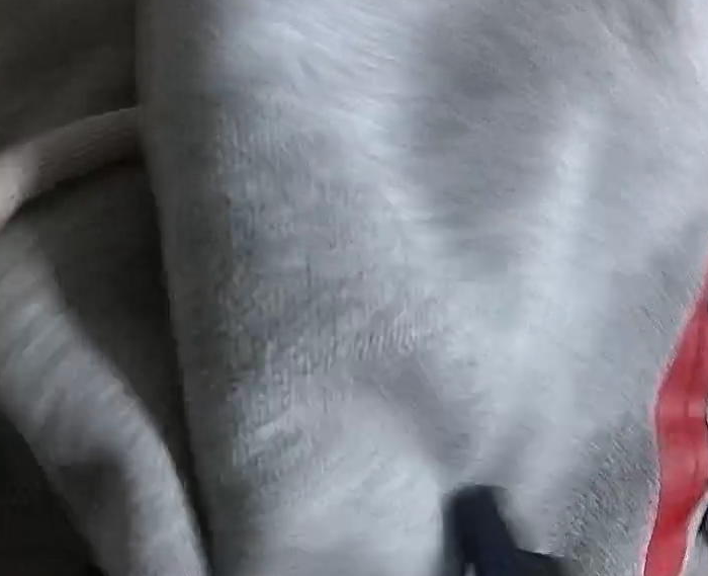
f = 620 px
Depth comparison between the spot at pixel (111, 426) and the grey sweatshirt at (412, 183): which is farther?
the grey sweatshirt at (412, 183)

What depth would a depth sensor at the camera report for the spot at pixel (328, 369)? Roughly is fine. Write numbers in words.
three inches

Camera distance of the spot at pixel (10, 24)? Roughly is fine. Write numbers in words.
four inches

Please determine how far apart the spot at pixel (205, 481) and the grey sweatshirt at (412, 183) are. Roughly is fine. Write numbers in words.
two inches

